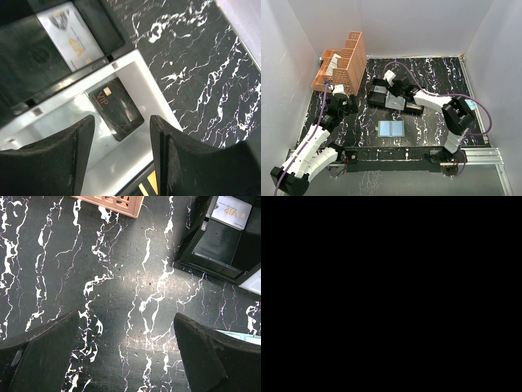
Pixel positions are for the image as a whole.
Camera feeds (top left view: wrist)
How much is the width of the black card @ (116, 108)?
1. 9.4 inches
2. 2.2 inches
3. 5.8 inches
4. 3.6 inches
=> 2
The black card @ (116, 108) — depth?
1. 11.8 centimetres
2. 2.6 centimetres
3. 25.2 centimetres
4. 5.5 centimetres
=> 3
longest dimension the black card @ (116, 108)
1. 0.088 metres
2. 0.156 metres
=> 1
